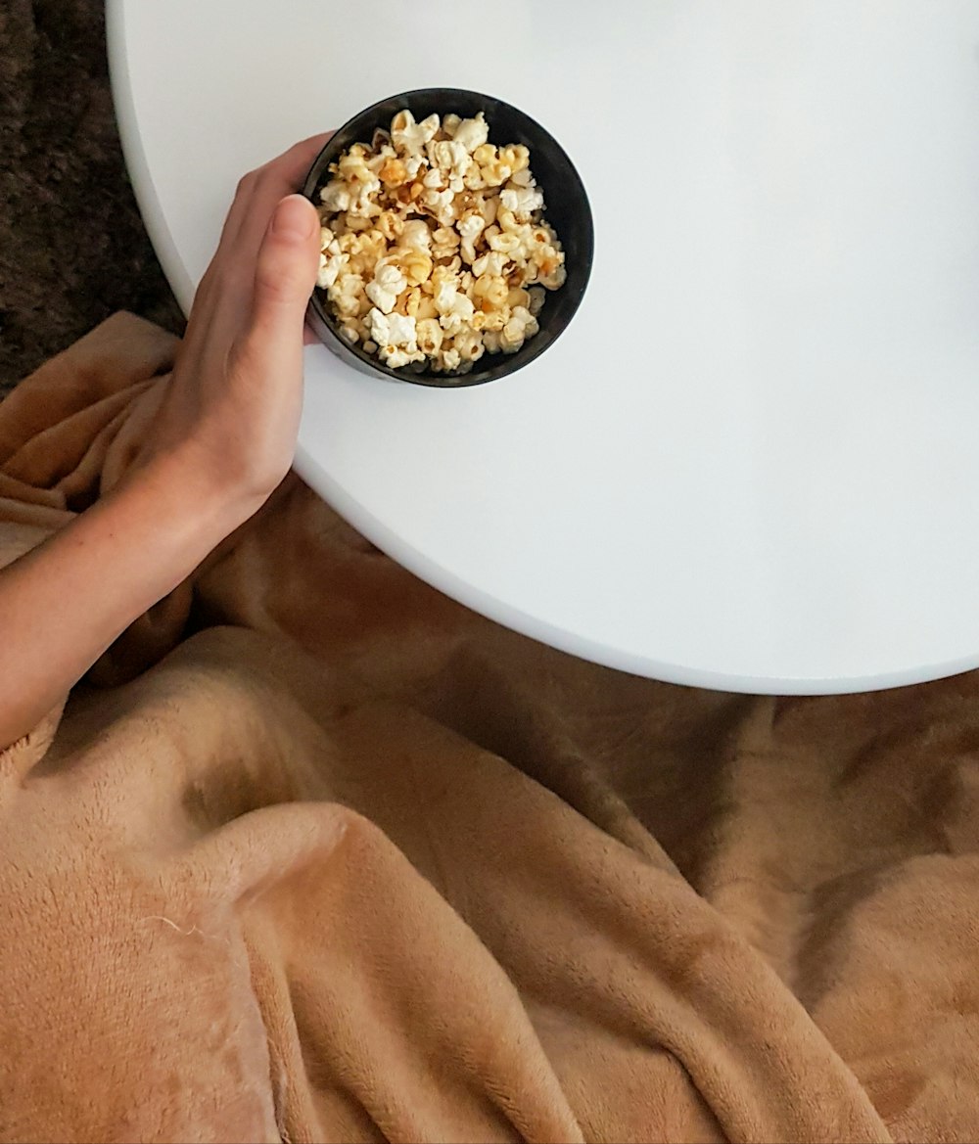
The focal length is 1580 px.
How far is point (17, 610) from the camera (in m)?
0.743
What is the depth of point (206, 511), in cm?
77.9
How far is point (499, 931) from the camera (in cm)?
87.0
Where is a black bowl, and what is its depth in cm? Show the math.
Pixel: (557, 213)
Edge pixels: (460, 89), (490, 380)
Apparent span = √((490 - 460)² + (380 - 89)²) = 293 px
Physical span ≈ 13.2 cm
Distance from the camera = focal length × physical span / apparent span = 1580 × 13.2 / 293 = 71.2 cm
